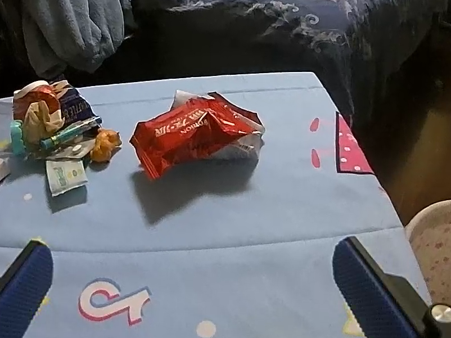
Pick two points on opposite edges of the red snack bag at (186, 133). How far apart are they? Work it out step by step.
True size: about 10.6 cm
Edges: (138, 156), (235, 111)
Size in the image = sqrt((235 - 138)^2 + (156 - 111)^2) = 107 px
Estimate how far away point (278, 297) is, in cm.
22.3
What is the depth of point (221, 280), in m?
0.241
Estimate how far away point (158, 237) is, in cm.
28.2
